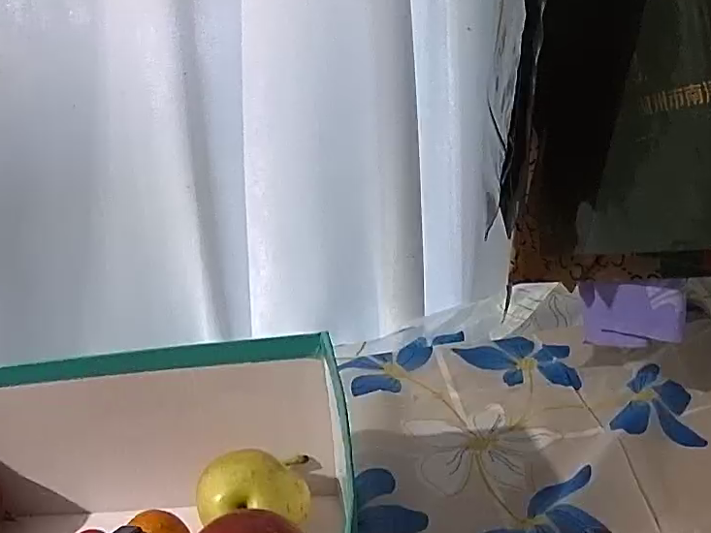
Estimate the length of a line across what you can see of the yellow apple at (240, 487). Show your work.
True size ≈ 6.0 cm
Edge pixels: (196, 487), (308, 488)
Size in pixels = √((308 − 196)² + (488 − 487)²) = 112 px
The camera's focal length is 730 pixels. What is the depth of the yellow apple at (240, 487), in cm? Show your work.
Distance = focal length × true size ÷ size in pixels = 730 × 6.0 ÷ 112 = 39.1 cm
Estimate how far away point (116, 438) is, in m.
0.414
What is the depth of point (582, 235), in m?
0.420
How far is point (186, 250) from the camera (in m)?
0.571
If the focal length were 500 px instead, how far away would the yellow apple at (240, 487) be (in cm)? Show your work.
Distance = focal length × true size ÷ size in pixels = 500 × 6.0 ÷ 112 = 26.8 cm
